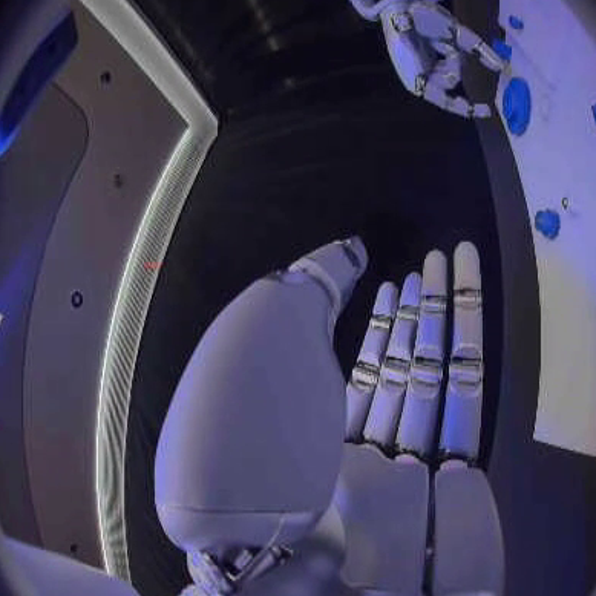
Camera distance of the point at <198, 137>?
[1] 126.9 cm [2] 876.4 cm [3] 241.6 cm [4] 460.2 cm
[1]
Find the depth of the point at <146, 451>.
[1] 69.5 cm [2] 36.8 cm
[1]
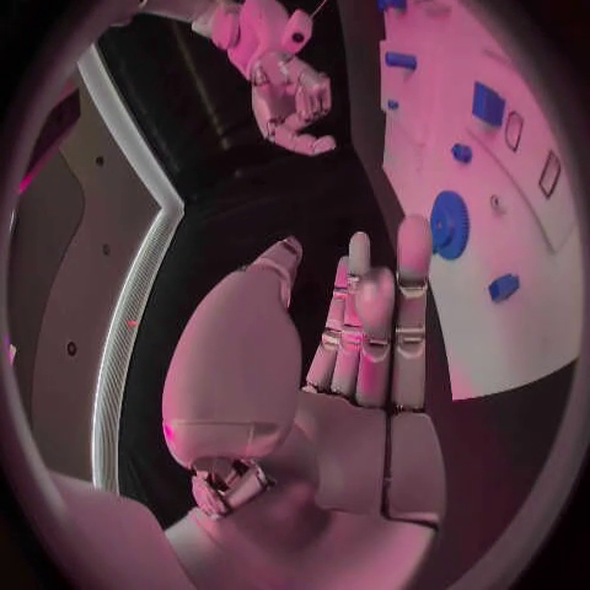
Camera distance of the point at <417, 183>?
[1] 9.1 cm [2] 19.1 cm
[2]
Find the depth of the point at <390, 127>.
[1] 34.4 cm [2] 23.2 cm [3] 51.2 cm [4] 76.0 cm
[2]
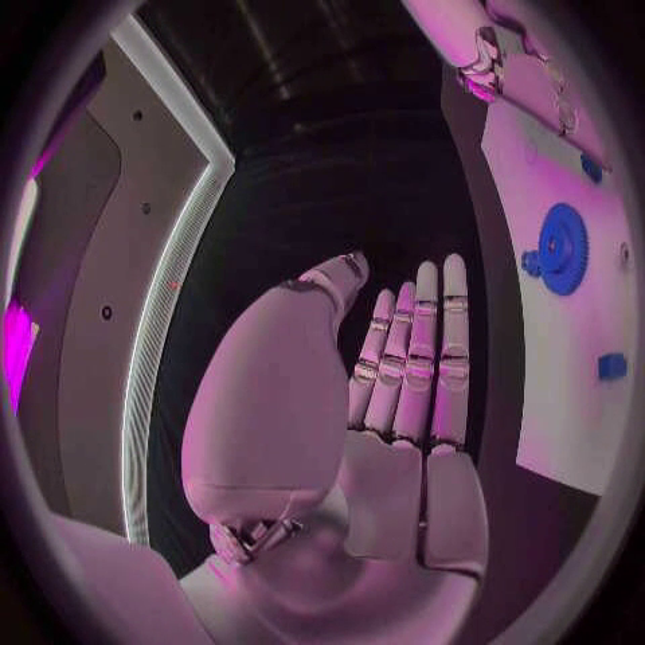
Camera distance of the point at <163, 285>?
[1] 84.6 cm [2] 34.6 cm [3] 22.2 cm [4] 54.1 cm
[1]
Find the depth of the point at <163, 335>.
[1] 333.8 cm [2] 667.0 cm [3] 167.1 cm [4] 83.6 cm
[4]
